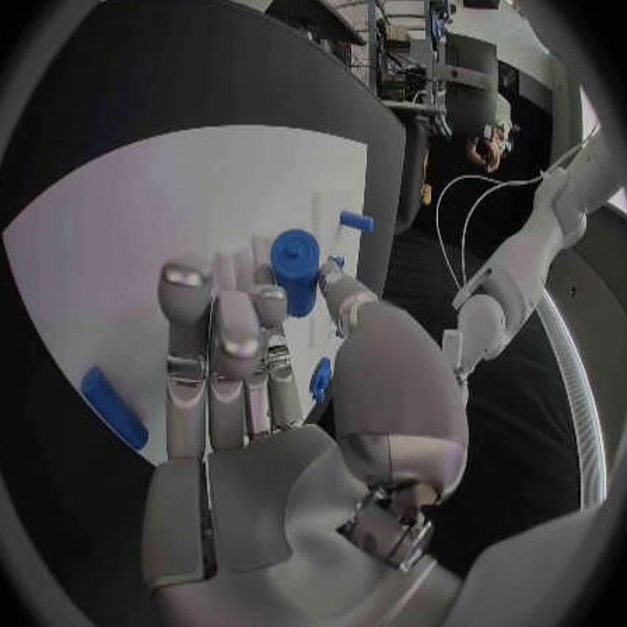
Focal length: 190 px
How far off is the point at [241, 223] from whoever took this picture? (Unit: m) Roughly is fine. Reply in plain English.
The point at [241, 223] appears at a camera distance of 0.12 metres.
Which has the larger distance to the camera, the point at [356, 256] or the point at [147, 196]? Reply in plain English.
Looking at the point at [356, 256] and the point at [147, 196], the one further back is the point at [356, 256].
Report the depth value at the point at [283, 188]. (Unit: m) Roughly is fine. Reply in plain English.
The estimated depth of the point at [283, 188] from the camera is 0.15 metres.
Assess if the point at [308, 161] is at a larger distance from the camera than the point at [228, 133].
yep
